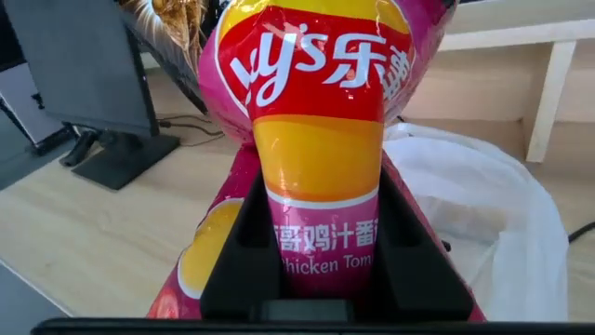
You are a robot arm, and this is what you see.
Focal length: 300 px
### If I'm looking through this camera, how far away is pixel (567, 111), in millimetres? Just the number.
412

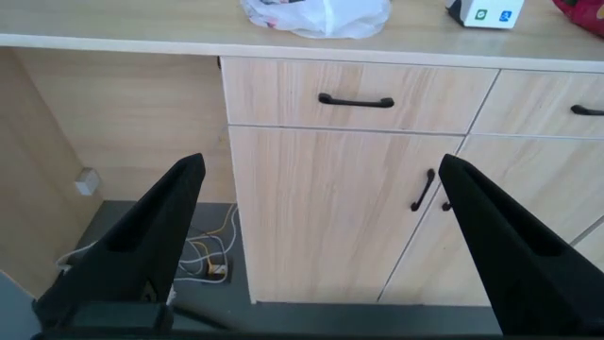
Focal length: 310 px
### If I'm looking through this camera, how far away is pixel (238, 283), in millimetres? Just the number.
1198

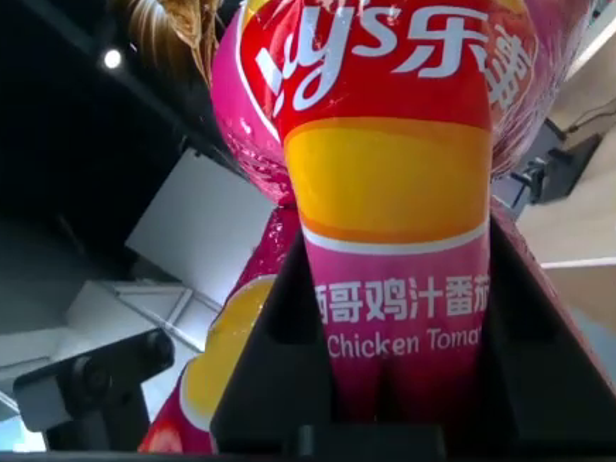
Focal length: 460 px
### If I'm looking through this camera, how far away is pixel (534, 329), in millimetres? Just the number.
76

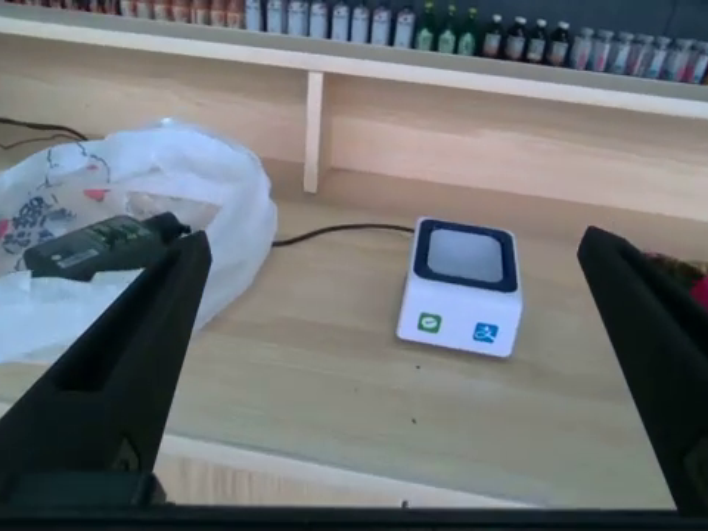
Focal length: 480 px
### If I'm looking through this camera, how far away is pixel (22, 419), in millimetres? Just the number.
70

